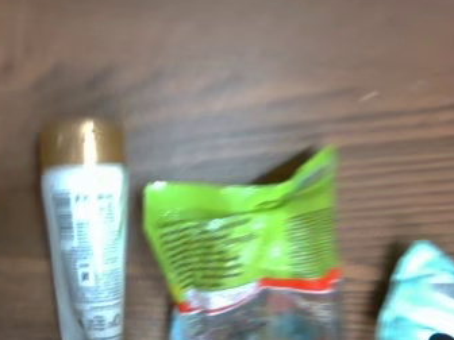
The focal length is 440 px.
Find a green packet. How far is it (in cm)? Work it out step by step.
Location: (254, 290)
Edge pixels: (170, 293), (340, 280)
Span in the image = sqrt((340 - 170)^2 + (293 - 280)^2) = 170 px
True span ≈ 10.6 cm
Distance from the camera = focal length * true span / span in the image = 440 * 10.6 / 170 = 27.4 cm
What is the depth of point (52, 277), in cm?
27.8
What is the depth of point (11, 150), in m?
0.271
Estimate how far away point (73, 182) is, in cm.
23.4
